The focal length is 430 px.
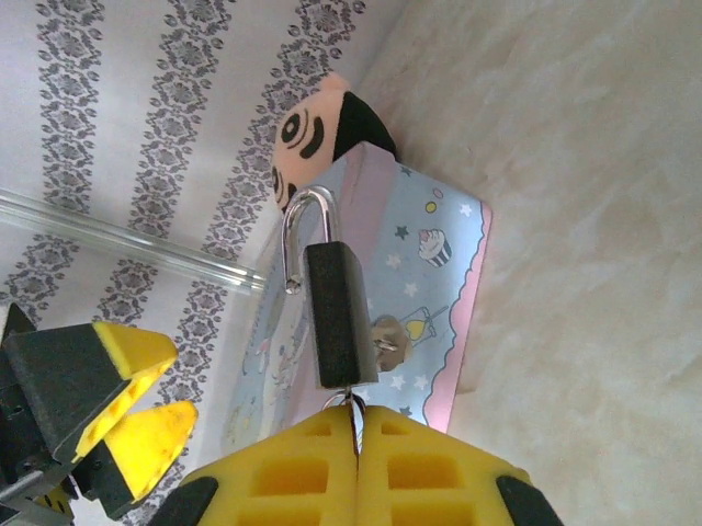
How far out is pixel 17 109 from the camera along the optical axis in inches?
23.78

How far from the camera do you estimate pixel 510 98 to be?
0.766 ft

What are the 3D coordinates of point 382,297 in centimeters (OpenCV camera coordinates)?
(1.3, 1.5, 18.9)

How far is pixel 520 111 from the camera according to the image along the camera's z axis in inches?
8.71

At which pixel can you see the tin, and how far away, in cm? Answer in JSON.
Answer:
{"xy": [433, 263], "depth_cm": 20.0}

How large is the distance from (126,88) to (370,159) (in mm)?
534

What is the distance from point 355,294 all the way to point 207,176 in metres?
0.66

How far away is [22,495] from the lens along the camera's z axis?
16.6 centimetres

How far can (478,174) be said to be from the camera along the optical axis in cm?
23.9

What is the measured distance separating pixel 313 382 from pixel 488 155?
15.5cm

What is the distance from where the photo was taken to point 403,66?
1.350 ft

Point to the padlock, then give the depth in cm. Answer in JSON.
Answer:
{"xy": [338, 312], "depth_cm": 9.0}

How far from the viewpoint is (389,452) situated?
7.1 cm

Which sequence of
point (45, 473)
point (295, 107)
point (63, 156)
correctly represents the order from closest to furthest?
point (45, 473) < point (295, 107) < point (63, 156)

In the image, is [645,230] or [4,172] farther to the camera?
[4,172]

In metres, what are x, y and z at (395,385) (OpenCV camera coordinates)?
(0.018, 0.053, 0.187)

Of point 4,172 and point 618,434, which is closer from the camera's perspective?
point 618,434

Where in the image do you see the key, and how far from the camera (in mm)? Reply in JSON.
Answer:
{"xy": [353, 410], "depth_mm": 87}

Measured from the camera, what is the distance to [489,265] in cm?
20.6

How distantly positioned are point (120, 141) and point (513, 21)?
0.59m
